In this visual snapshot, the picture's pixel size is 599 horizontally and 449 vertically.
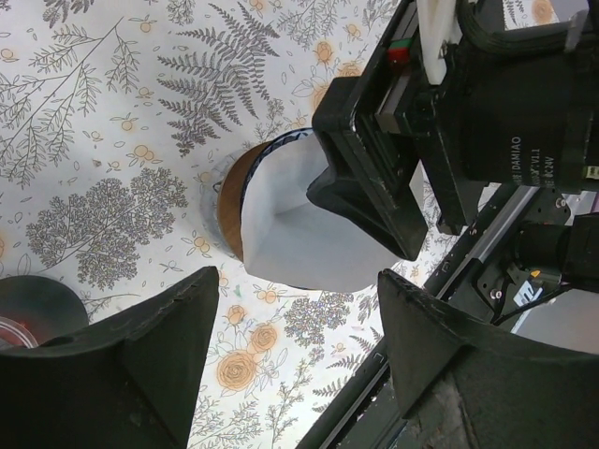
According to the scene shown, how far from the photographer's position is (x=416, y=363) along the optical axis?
0.099 m

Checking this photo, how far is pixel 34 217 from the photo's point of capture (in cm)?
29.4

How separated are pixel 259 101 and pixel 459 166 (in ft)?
0.866

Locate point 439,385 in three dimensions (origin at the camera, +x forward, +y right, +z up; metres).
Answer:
(0.083, 0.032, -0.036)

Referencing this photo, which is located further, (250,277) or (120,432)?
(250,277)

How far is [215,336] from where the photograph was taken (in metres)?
0.355

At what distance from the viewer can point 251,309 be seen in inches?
14.45

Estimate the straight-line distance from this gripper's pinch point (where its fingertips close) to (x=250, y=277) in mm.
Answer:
223

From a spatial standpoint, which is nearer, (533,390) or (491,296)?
(533,390)

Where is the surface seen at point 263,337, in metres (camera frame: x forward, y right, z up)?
(0.373, -0.038, -0.112)

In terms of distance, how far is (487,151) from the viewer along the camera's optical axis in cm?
13.1

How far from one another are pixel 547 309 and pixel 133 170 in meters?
0.588

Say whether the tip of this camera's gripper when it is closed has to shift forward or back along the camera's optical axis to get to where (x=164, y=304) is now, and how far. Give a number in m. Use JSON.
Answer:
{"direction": "back", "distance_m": 0.049}

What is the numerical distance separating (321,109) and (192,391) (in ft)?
0.329

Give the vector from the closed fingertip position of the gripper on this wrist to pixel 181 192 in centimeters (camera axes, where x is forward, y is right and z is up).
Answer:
(18.7, -10.9, 5.2)

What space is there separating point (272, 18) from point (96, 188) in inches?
9.20

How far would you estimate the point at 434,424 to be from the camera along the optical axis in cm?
8.5

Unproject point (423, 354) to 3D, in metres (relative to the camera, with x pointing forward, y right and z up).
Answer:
(0.093, 0.031, -0.032)

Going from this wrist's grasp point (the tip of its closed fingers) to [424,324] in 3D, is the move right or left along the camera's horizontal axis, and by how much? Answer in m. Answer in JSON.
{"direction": "right", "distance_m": 0.033}

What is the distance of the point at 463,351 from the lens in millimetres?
71

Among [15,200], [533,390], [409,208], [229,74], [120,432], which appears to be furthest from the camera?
[229,74]

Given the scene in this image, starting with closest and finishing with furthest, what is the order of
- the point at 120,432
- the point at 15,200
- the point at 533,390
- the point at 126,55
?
the point at 533,390
the point at 120,432
the point at 15,200
the point at 126,55

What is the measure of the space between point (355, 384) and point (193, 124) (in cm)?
33.3

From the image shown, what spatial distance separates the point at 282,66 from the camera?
0.366m

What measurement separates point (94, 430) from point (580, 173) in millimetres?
149

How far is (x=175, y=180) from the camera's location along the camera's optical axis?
33.4 cm

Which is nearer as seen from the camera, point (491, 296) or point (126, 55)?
point (126, 55)
